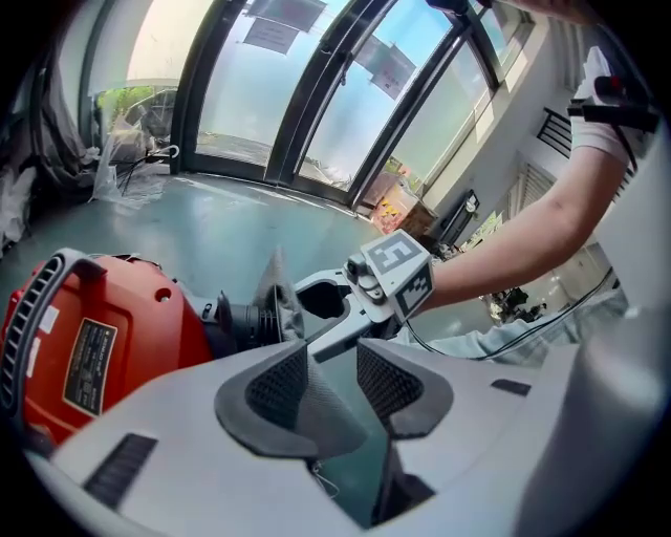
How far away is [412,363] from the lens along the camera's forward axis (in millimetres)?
70

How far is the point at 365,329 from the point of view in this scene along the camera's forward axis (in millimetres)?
157

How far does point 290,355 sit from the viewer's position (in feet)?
0.291

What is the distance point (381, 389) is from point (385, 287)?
3.48 inches

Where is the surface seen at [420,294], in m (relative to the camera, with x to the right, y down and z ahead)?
(0.093, 0.030, 0.160)

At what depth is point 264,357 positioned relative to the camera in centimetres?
7.8

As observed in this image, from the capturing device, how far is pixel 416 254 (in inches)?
5.97

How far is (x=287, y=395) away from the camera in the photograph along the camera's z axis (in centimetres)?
8.3

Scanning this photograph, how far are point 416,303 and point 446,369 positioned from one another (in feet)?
0.368

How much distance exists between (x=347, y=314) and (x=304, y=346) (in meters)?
0.078

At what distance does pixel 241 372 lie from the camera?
6.0cm

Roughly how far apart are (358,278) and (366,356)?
103 millimetres

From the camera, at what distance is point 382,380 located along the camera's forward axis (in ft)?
0.273

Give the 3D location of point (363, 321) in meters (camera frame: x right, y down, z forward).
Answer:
(0.029, 0.057, 0.160)

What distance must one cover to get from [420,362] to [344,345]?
9.5cm

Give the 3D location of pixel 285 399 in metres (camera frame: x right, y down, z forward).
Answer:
(-0.032, 0.084, 0.081)

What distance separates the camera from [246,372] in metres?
0.061

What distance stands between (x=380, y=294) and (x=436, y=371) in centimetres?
10.9
